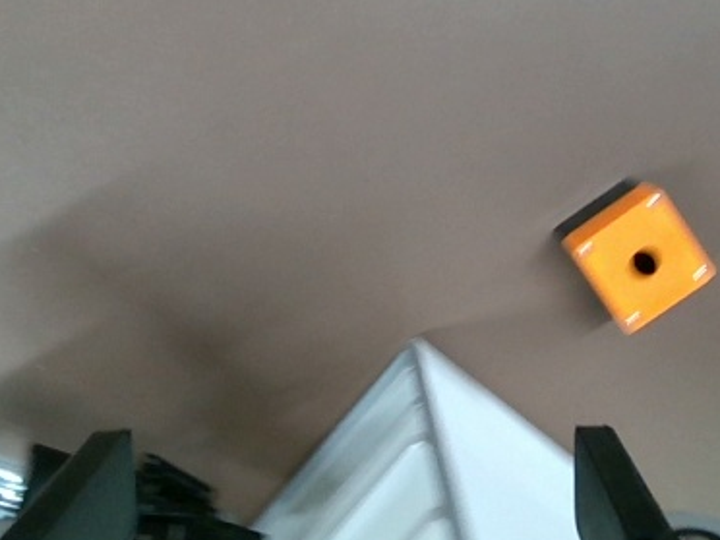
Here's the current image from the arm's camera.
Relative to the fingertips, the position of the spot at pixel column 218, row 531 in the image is lower.
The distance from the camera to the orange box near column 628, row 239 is 52.4 cm.
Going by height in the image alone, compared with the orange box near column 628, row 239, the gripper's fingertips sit lower.
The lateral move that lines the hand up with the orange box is 17.2 cm right.
